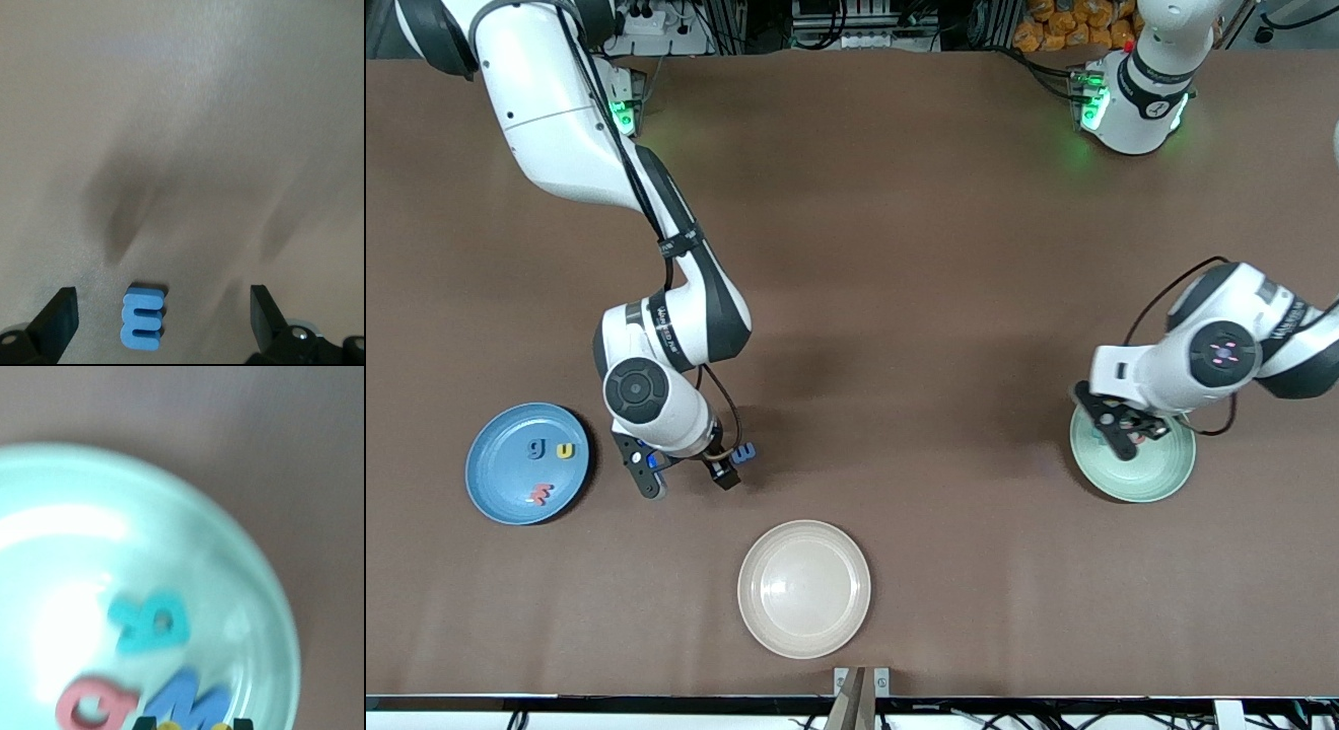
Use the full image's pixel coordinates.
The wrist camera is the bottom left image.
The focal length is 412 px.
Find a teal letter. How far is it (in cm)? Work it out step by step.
Location: (150, 623)
Opposite edges: (145, 600), (153, 650)
Apparent size = √((153 − 145)² + (650 − 600)²) = 51 px
Actual size ≈ 2.4 cm
Depth = focal length × actual size ÷ apparent size = 412 × 2.4 ÷ 51 = 19.4 cm
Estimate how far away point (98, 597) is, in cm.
19.0
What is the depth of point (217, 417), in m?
0.177
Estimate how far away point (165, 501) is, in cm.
16.3
